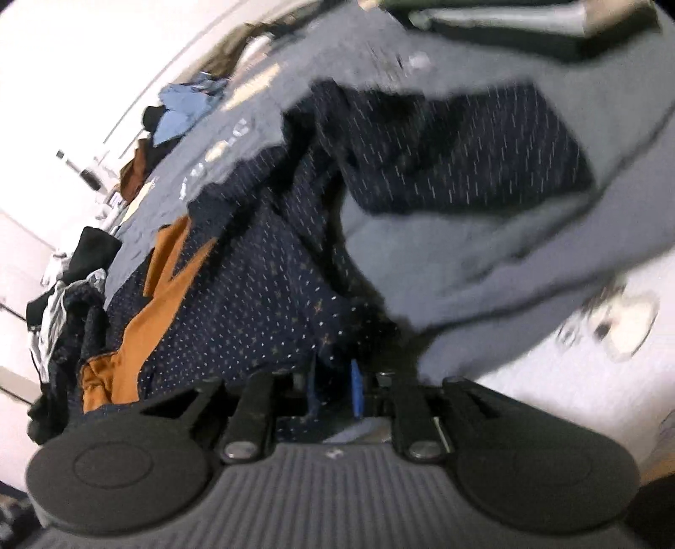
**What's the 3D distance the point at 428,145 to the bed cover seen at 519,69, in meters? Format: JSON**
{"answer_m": 0.158}

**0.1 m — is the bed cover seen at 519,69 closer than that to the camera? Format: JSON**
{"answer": false}

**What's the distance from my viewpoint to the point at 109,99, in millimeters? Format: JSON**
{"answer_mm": 1276}

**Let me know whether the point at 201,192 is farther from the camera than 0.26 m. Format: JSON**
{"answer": true}

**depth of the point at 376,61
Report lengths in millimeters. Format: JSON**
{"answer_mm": 369}

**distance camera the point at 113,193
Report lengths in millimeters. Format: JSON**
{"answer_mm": 1693}

